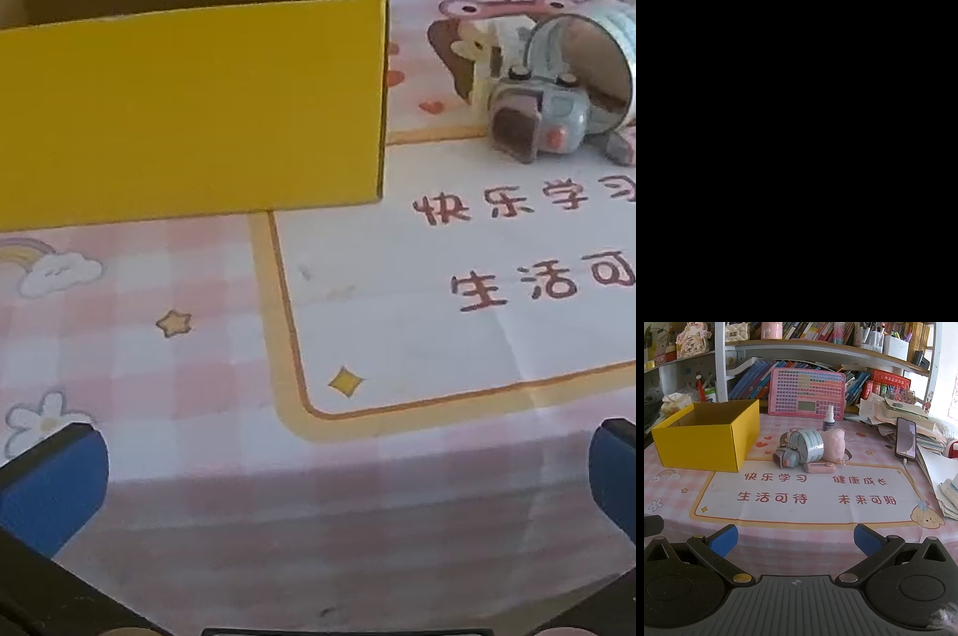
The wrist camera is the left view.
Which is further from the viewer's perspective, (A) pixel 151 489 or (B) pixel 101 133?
(B) pixel 101 133

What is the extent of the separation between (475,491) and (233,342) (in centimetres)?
12.4

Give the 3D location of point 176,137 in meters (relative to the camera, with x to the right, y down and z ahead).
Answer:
(-0.069, -0.086, 0.349)

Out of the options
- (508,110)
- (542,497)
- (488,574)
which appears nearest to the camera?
(542,497)

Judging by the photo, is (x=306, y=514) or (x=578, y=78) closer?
(x=306, y=514)

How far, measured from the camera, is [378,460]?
0.944 ft

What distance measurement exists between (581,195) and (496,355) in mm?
137

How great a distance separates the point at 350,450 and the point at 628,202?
0.749ft

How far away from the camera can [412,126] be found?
45.1 centimetres

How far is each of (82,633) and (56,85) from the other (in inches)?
12.07

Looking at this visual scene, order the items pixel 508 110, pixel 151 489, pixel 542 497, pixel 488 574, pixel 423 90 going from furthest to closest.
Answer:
pixel 423 90, pixel 508 110, pixel 488 574, pixel 542 497, pixel 151 489

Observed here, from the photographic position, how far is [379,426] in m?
0.298

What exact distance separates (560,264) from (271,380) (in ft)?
0.517

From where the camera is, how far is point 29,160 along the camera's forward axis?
0.349 m

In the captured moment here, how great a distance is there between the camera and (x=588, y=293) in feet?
1.139

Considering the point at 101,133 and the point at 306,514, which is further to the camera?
the point at 101,133

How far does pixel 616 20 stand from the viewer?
0.390 meters

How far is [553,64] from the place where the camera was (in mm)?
425

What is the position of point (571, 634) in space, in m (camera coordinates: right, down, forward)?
(0.023, 0.030, 0.062)

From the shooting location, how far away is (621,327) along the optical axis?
332 millimetres

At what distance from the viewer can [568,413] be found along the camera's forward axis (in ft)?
0.980

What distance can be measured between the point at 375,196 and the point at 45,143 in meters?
0.173

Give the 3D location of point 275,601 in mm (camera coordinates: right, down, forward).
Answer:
(-20, 130, 325)
